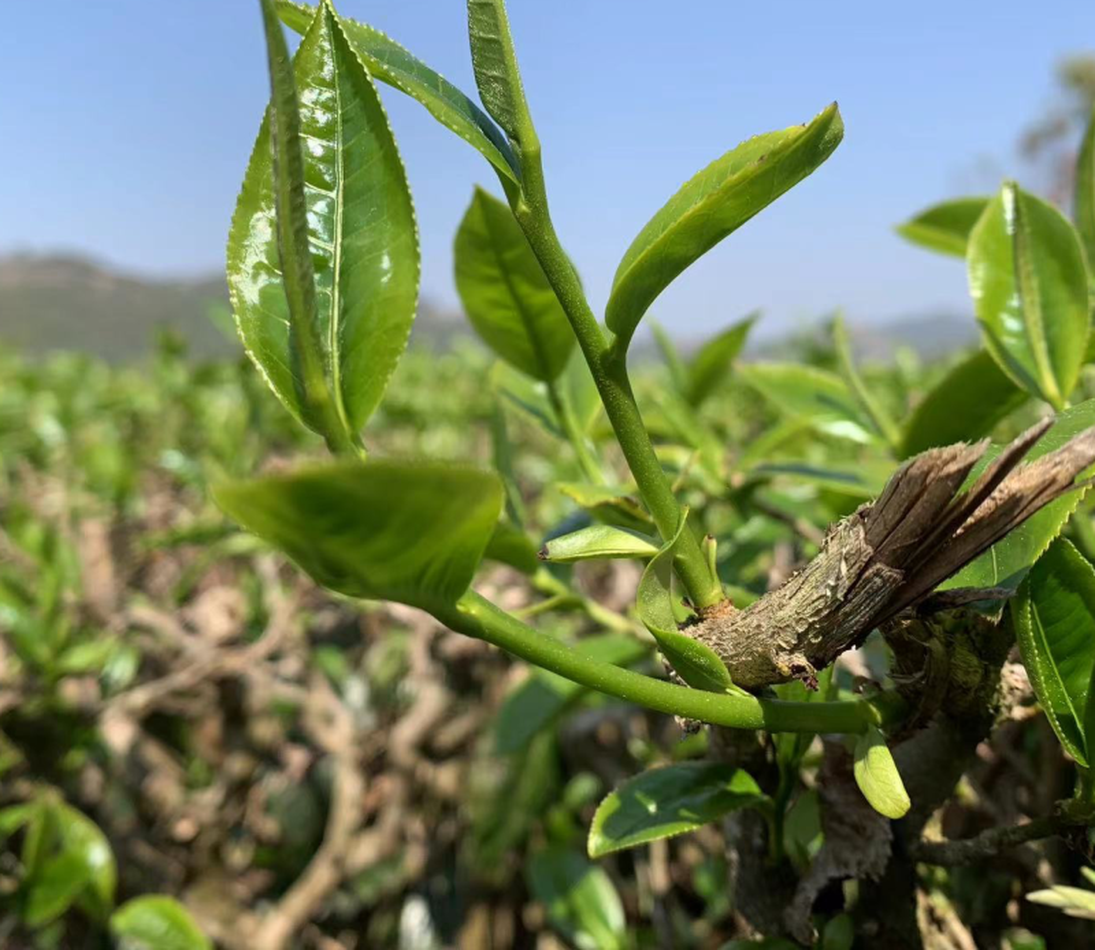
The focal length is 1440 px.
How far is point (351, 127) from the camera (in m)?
0.207
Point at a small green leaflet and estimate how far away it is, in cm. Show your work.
Position in the image: (375, 524)
Edges: (216, 500), (490, 535)
Span in pixels = √((490 - 216)² + (535 - 500)²) = 276 px
Real span ≈ 3.0 cm
Distance = focal length · real span / span in pixels = 1440 · 3.0 / 276 = 15.7 cm
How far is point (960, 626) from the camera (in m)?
0.203
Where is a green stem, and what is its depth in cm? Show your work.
Position in the image: (609, 378)
Edges: (523, 148), (708, 604)
Span in pixels = √((708 - 523)² + (604 - 148)²) = 492 px
Real span ≈ 6.6 cm
Distance = focal length · real span / span in pixels = 1440 · 6.6 / 492 = 19.3 cm
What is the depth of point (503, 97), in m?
0.191
